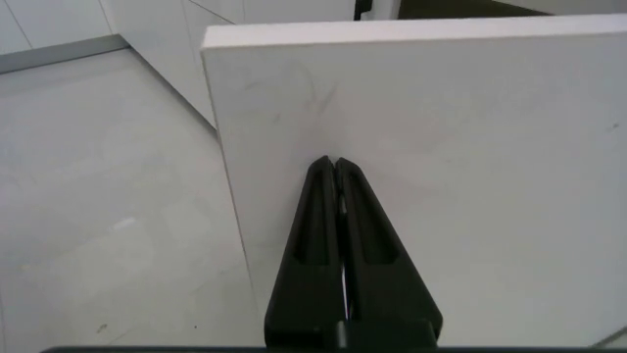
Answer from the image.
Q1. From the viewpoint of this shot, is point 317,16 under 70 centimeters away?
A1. yep

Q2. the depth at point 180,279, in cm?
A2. 83.4 centimeters

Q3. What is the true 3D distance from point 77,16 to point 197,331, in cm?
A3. 186.8 centimeters

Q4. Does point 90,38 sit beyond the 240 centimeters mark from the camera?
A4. nope

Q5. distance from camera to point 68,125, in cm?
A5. 136.1 centimeters

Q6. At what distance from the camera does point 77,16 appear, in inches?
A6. 67.5 inches

